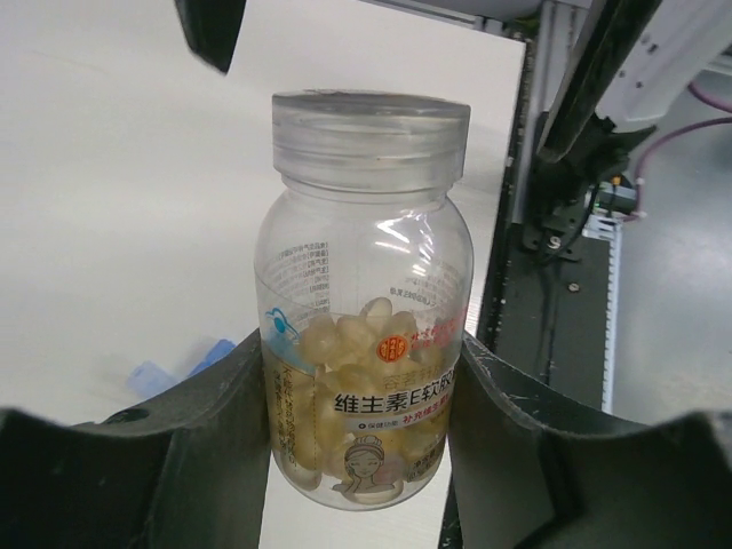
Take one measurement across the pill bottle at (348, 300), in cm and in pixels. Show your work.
True size ≈ 5.1 cm
Edge pixels: (257, 300), (467, 300)
Size in pixels = 467 - 257 = 210 px
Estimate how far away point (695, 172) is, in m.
0.569
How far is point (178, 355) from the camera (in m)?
0.446
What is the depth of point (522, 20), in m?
0.663
